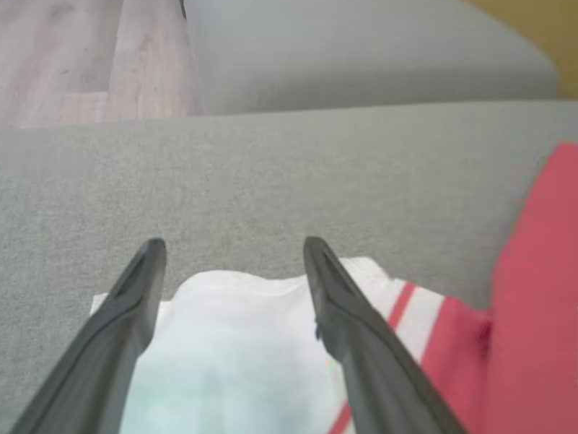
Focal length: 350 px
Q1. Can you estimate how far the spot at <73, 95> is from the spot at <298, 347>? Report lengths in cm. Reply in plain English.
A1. From the spot at <298, 347> to the spot at <73, 95> it is 109.5 cm.

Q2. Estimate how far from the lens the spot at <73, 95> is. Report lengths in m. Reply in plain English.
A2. The range from the camera to the spot at <73, 95> is 0.947 m.

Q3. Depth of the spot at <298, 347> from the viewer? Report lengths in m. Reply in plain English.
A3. The camera sees the spot at <298, 347> at a depth of 0.151 m.

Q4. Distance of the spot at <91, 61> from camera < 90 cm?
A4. no

